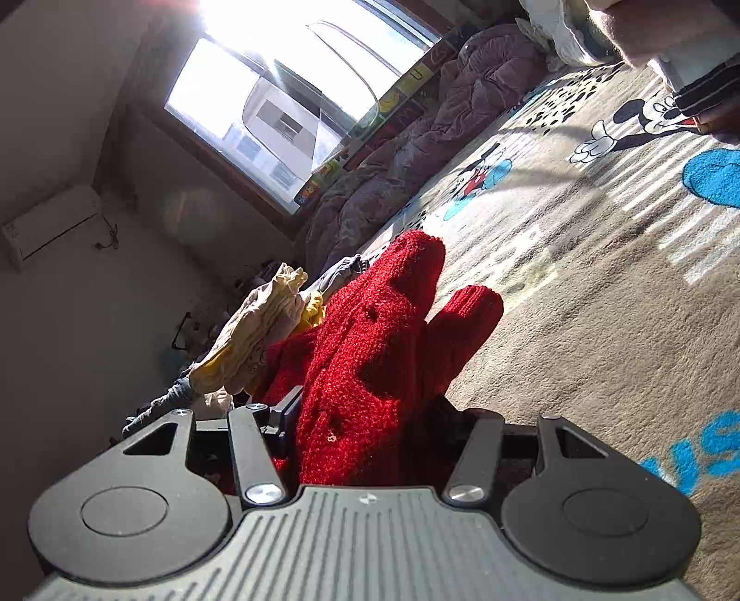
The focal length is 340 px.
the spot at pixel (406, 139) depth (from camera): 4.8 ft
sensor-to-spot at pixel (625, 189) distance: 0.8 ft
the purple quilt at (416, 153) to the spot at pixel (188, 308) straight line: 5.7 ft
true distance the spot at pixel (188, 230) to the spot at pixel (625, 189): 8.4 ft
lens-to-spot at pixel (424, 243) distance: 0.4 ft
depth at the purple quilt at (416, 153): 4.3 ft
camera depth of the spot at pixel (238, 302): 7.4 ft
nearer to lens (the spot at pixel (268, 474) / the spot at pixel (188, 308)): The spot at pixel (268, 474)
